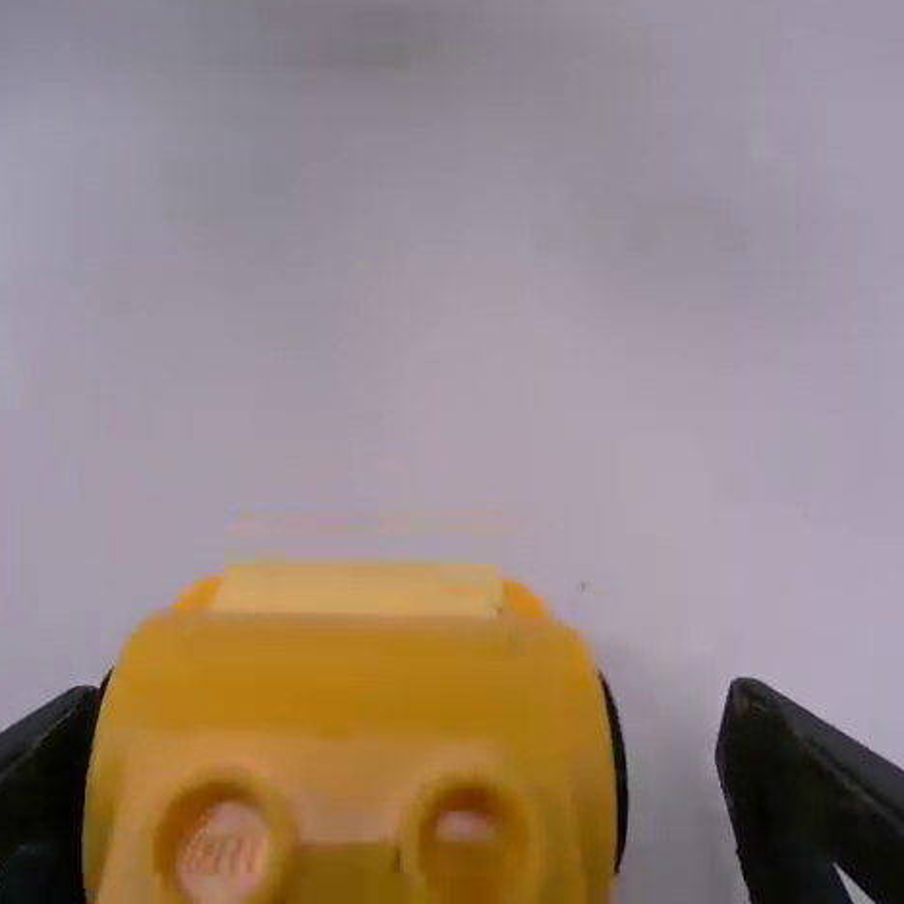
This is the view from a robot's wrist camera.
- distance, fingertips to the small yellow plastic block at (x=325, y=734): 4 centimetres
